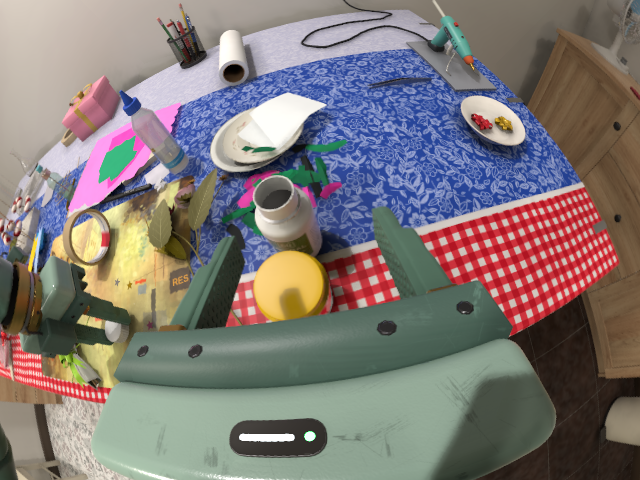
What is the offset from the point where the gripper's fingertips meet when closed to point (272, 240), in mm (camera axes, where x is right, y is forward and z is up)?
(-31, 65, -3)

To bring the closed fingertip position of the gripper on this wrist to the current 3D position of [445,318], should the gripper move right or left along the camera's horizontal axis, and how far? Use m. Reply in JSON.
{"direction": "right", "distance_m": 0.039}

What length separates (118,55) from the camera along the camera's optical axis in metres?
0.493

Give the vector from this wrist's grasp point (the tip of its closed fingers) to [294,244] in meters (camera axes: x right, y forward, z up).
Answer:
(-0.013, 0.071, -0.006)

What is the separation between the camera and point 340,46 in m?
0.454

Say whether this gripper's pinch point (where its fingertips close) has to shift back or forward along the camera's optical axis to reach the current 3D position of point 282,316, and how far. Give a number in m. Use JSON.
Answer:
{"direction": "forward", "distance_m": 0.033}

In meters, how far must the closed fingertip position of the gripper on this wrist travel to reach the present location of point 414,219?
0.168

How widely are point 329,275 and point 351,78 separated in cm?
34.7

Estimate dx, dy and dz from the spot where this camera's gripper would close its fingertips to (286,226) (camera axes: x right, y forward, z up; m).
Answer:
(-0.018, 0.052, 0.008)

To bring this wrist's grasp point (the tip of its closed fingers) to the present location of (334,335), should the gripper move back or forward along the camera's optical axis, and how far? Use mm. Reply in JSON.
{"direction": "back", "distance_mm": 93}

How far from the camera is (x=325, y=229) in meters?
0.285

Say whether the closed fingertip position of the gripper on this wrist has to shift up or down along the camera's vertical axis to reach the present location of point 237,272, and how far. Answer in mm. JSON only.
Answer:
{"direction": "down", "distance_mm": 21}

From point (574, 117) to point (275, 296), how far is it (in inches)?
51.41

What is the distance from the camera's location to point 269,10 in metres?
0.544

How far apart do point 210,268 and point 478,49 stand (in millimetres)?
1224

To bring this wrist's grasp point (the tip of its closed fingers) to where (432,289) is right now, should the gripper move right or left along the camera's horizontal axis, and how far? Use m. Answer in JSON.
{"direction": "right", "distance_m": 0.046}

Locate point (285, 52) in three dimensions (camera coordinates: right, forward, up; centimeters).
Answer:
(-7.6, 47.0, 41.5)

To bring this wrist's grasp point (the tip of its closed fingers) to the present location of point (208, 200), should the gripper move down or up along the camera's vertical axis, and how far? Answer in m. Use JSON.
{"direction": "up", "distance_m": 0.043}

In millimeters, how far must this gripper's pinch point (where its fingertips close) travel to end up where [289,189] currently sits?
72

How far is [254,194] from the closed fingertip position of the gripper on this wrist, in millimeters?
68
